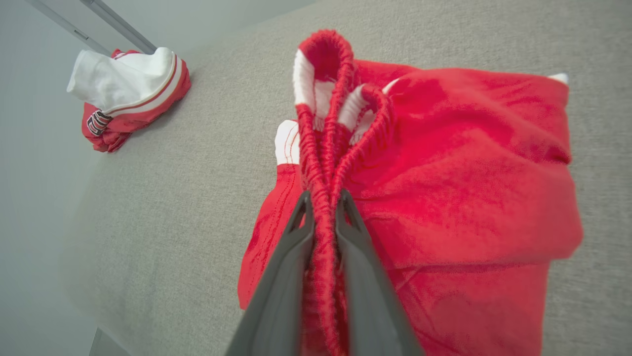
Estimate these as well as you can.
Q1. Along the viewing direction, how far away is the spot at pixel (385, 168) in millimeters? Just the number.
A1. 134

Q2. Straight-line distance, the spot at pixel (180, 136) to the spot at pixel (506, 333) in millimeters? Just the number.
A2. 367

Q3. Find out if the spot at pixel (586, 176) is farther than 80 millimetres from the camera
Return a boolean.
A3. True

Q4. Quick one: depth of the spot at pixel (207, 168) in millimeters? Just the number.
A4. 269

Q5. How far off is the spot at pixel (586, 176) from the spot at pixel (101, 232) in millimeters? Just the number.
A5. 511

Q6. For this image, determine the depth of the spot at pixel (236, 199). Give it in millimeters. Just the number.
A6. 231

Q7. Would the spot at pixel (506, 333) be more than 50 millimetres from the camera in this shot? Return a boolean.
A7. True

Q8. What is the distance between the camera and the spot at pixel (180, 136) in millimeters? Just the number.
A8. 322

